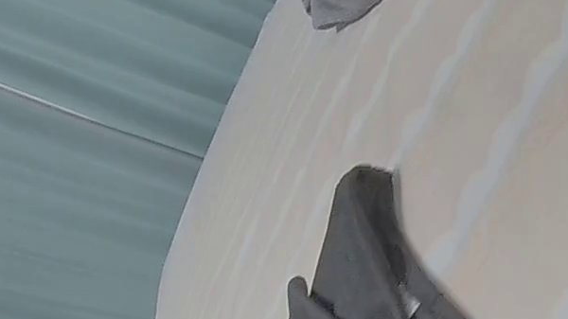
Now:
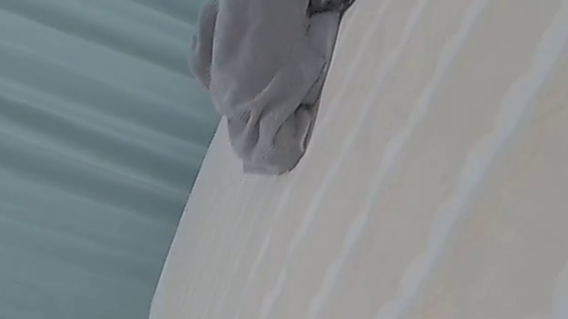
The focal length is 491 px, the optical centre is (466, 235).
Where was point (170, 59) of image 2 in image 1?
[195, 16]
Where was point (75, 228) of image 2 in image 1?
[90, 194]
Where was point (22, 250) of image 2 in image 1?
[34, 217]
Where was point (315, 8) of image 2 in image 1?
out of view
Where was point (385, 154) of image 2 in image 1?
out of view
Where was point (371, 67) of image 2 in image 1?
out of view
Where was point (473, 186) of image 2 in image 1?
out of view
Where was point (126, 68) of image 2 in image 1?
[149, 25]
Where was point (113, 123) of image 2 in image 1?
[133, 82]
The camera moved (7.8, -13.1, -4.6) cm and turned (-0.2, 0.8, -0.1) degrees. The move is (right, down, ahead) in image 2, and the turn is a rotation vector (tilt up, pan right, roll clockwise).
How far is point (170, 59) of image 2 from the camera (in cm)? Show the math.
Same point in image 1: (195, 16)
Lens distortion: too large to triangulate
Depth: about 139.2 cm
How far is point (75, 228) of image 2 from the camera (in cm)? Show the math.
Same point in image 1: (90, 194)
Lens distortion: too large to triangulate
Depth: about 155.4 cm
